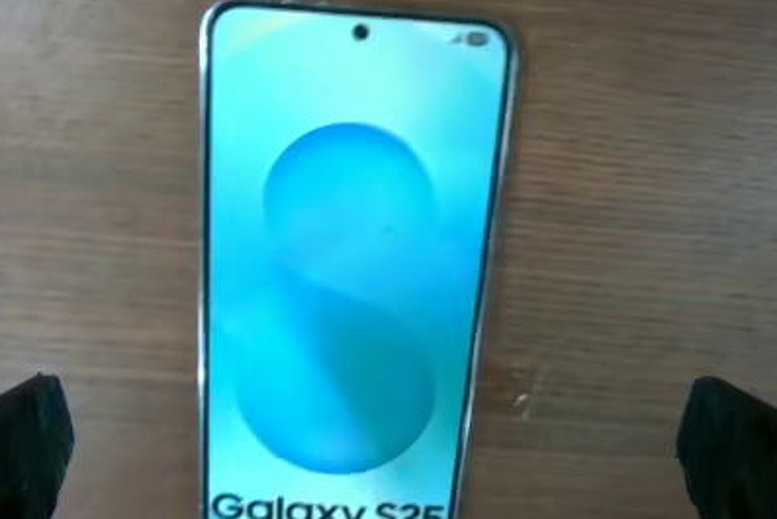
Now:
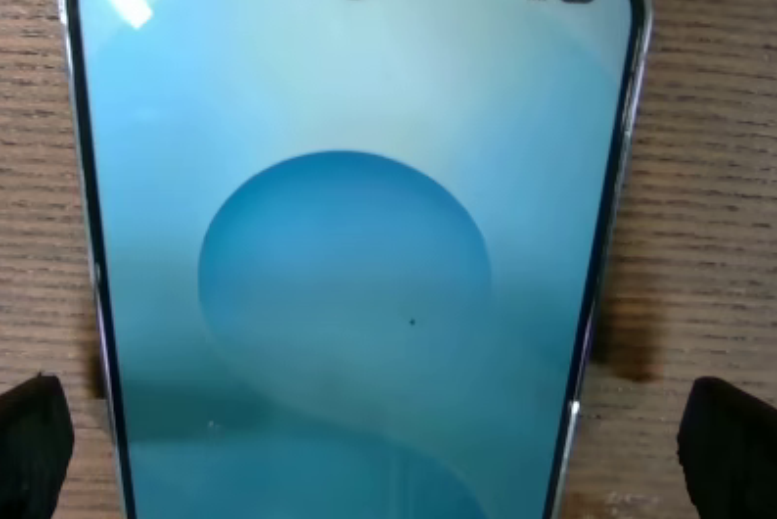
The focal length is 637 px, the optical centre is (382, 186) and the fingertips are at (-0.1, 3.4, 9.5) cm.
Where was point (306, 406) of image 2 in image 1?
[319, 279]
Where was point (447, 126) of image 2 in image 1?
[408, 111]
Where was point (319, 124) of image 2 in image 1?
[339, 107]
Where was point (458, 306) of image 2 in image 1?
[412, 220]
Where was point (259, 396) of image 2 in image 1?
[292, 270]
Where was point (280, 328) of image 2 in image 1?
[310, 229]
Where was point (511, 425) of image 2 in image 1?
[442, 299]
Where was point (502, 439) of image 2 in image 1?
[437, 307]
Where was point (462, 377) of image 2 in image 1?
[417, 266]
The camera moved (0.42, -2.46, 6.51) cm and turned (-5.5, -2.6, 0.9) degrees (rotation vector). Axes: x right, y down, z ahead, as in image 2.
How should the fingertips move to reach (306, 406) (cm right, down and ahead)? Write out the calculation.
Same point in image 1: (319, 279)
Lens distortion: small
With the camera's turn undone = (319, 279) rotated by (5.5, 2.6, -0.9) degrees = (350, 218)
Parallax in y = 218 - 406 = -188 px
Pixels from centre = 218 - 186 = 32 px
Depth = (focal length * move down - pixels from centre * move ahead) / parallax = (637 * (-2.46) - 32 * 6.51) / (-188) = (-1567.02 - 208.32) / (-188) = -1775.34 / (-188) = 9.4 cm
Right of the camera = (x - centre x) * depth / focal length = (306 - 382) * 9.4 / 637 = -1.1 cm
Down from the camera = (y - centre y) * depth / focal length = (406 - 186) * 9.4 / 637 = 3.2 cm
From the fingertips = (right, down, depth) - fingertips = (-1.1, 3.2, 9.4) - (-0.1, 3.4, 9.5) = (-1.0, -0.2, -0.1) cm
Would the fingertips close on that exact spot? yes
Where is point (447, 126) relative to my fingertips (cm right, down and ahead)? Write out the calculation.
Same point in image 1: (408, 111)
Lens distortion: small
With the camera's turn undone = (408, 111) rotated by (5.5, 2.6, -0.9) degrees = (436, 47)
Parallax in y = 47 - 126 = -79 px
Pixels from centre = 47 - 186 = -139 px
Depth = (focal length * move down - pixels from centre * move ahead) / parallax = (637 * (-2.46) - (-139) * 6.51) / (-79) = (-1567.02 - (-904.89)) / (-79) = -662.13 / (-79) = 8.4 cm
Right of the camera = (x - centre x) * depth / focal length = (447 - 382) * 8.4 / 637 = 0.9 cm
Down from the camera = (y - centre y) * depth / focal length = (126 - 186) * 8.4 / 637 = -0.8 cm
From the fingertips = (right, down, depth) - fingertips = (0.9, -0.8, 8.4) - (-0.1, 3.4, 9.5) = (1.0, -4.2, -1.1) cm
Would the fingertips close on that exact spot? no
